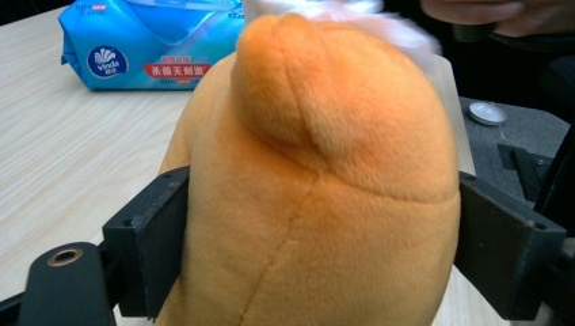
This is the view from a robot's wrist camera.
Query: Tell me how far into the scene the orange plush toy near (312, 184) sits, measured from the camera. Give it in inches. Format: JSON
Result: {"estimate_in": 2.3}
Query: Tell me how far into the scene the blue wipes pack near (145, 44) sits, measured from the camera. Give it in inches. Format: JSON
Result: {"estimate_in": 10.2}
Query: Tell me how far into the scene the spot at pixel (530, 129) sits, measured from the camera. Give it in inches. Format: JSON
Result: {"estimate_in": 54.3}
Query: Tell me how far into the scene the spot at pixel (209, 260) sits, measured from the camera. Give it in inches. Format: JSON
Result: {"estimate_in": 2.6}
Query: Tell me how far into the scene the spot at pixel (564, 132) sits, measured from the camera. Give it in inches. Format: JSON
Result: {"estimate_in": 54.3}
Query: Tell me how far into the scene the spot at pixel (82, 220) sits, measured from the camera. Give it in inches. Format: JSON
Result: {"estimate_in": 7.1}
